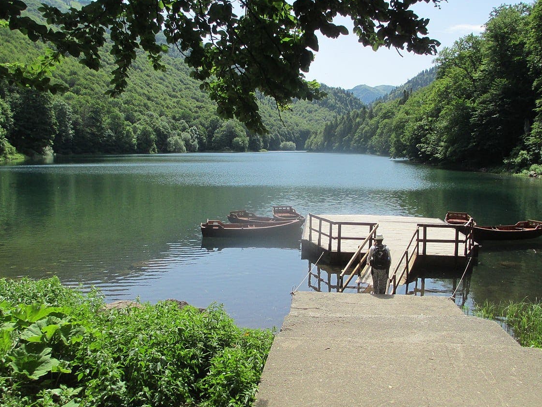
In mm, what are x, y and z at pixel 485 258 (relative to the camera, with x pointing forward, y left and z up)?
(17764, -8926, -2267)

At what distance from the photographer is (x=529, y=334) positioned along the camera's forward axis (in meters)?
9.14

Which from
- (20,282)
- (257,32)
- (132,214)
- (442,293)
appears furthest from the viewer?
(132,214)

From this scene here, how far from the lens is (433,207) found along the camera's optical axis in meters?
30.0

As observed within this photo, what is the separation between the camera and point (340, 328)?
667 cm

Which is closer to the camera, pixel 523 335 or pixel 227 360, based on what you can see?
pixel 227 360

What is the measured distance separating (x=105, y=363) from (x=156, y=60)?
3.86 metres

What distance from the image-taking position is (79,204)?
31.2 metres

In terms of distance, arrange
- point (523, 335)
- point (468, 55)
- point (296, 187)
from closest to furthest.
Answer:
point (523, 335) → point (296, 187) → point (468, 55)

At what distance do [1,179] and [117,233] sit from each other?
30.3 m

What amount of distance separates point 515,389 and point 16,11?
6126mm

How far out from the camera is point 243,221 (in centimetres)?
2386

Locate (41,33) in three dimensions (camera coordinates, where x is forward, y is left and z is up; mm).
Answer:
(4521, 2331, 1725)

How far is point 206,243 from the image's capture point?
20.5 metres

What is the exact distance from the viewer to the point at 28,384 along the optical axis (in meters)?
3.97

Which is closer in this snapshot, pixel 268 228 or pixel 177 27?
pixel 177 27

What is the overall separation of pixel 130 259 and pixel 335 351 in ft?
45.9

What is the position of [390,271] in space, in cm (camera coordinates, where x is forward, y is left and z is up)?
(1445, -400, -227)

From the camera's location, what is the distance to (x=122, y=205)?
31.6 m

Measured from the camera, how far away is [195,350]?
4.81 meters

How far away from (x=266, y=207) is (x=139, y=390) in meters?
28.0

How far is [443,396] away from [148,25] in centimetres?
504

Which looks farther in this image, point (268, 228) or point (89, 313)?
point (268, 228)
